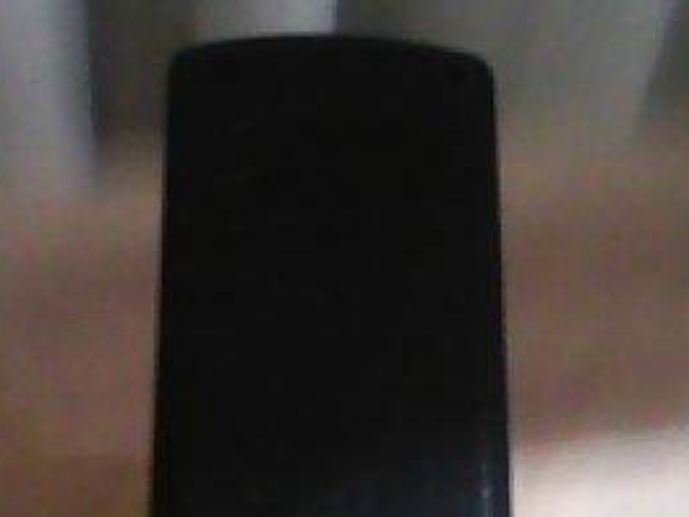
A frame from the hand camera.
> Estimate the camera's range to the black bar at column 337, row 372. Roughly is fine.
4 in
> How far away does pixel column 434, row 110 sit from the point where this was shot? Roughly is fine.
5 in
> Measure the straight-line distance from the black bar at column 337, row 372 to pixel column 434, row 110. Roughly is fine.
1 in
